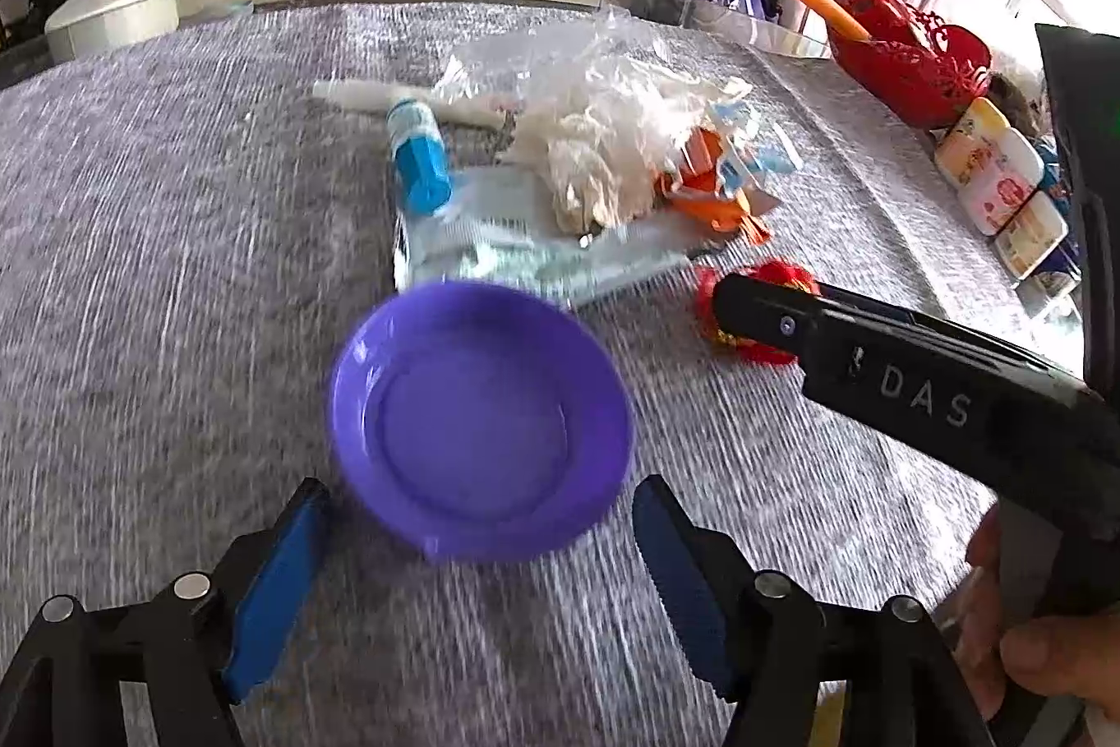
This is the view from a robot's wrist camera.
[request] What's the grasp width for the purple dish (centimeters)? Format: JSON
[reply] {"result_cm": 7.5}
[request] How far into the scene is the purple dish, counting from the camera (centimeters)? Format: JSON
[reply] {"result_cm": 13.4}
